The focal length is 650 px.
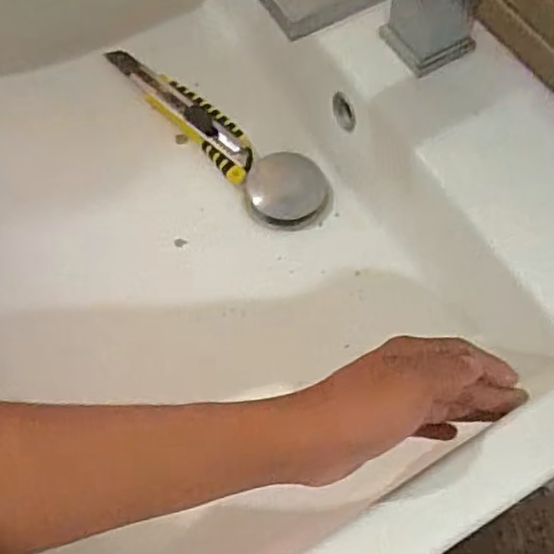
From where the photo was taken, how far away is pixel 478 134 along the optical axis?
43.6 cm

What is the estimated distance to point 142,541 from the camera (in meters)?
0.37

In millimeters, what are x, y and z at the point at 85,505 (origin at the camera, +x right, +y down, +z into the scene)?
(-88, 105, 299)

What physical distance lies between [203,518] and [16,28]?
437mm

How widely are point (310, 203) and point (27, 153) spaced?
0.24 meters

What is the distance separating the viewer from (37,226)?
0.53 meters

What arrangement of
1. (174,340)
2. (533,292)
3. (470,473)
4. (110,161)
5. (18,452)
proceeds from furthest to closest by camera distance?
(110,161) → (174,340) → (533,292) → (470,473) → (18,452)

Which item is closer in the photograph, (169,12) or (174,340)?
(174,340)

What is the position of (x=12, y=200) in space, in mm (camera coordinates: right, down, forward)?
(-214, -61, 533)

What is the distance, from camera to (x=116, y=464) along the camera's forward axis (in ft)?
0.98

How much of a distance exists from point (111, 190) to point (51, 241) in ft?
0.22

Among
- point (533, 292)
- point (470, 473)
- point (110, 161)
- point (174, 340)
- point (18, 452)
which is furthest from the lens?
point (110, 161)

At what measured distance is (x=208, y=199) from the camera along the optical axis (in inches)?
21.25

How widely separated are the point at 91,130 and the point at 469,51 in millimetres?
320

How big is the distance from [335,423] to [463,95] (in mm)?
269

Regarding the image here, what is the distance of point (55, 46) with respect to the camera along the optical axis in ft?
1.92

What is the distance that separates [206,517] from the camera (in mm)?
395

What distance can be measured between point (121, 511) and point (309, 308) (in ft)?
0.74

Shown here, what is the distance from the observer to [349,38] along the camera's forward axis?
1.760ft

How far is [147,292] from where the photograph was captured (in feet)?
1.62

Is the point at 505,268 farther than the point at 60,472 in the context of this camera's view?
Yes

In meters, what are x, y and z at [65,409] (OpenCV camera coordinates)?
(-0.100, 0.063, 0.310)
